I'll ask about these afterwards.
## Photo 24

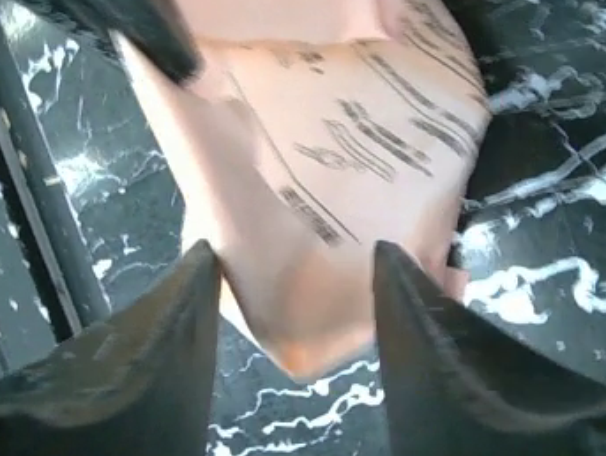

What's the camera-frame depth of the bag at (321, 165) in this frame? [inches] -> 6.9 inches
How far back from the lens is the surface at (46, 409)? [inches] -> 2.6 inches
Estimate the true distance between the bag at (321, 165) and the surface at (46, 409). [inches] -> 4.6 inches
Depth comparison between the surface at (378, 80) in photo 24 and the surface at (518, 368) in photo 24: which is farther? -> The surface at (378, 80) in photo 24
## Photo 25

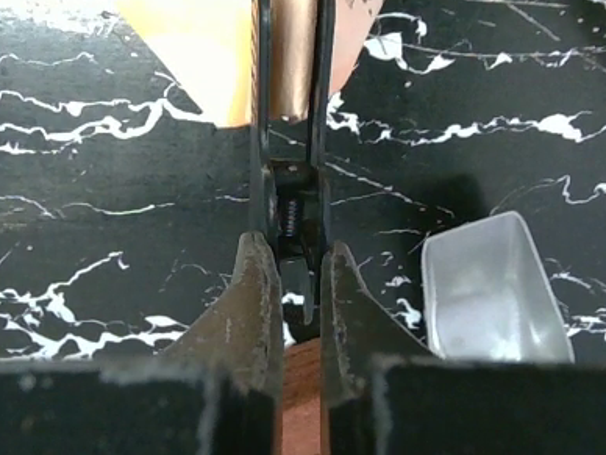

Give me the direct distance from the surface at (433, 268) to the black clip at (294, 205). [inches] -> 8.1 inches
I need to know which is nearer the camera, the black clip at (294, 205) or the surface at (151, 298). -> The black clip at (294, 205)
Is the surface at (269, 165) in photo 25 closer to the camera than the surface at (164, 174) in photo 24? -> Yes
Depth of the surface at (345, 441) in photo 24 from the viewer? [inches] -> 12.8 inches
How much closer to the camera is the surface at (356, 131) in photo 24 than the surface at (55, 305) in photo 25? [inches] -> 6.0 inches
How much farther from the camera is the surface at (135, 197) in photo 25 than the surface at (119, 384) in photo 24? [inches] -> 9.4 inches
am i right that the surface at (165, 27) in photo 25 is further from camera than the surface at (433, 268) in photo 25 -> No
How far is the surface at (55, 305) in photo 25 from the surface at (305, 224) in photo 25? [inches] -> 9.6 inches
